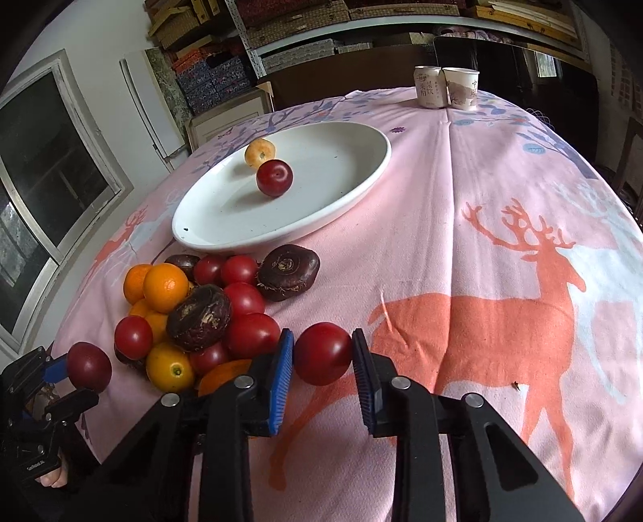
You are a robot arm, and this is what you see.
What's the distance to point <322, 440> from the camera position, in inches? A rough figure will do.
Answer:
4 inches
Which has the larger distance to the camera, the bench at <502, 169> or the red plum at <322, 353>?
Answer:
the bench
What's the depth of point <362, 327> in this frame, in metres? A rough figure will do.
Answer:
0.14 metres
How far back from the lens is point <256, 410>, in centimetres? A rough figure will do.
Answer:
7 centimetres
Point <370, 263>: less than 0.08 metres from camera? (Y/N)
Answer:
N
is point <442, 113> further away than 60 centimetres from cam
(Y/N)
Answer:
N
